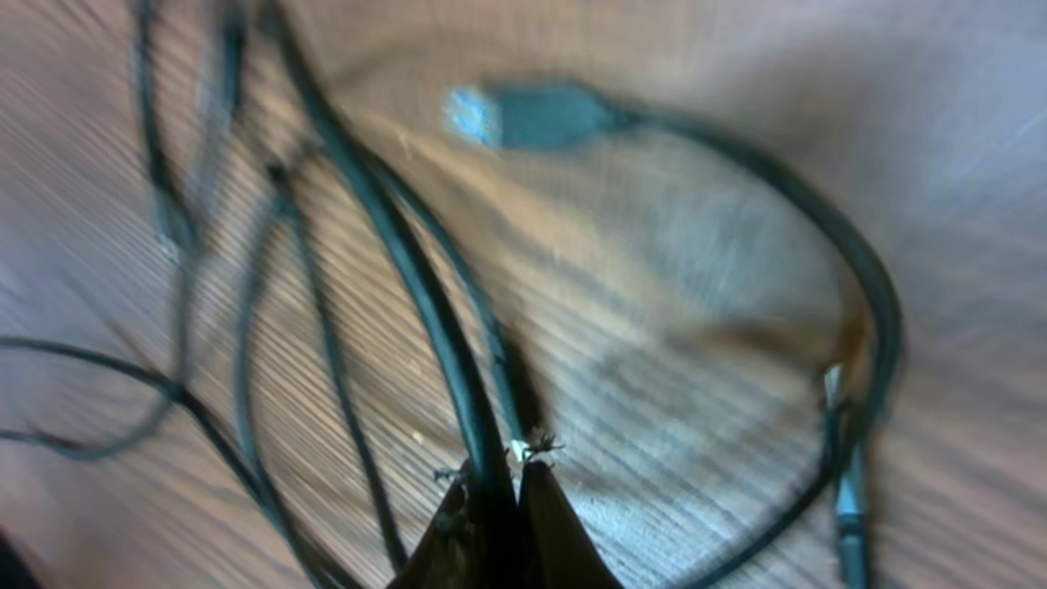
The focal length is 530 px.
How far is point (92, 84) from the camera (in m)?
0.222
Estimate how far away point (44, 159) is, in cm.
25.1
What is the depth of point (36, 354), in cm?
29.1
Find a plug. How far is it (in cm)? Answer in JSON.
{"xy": [543, 115], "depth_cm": 13.0}
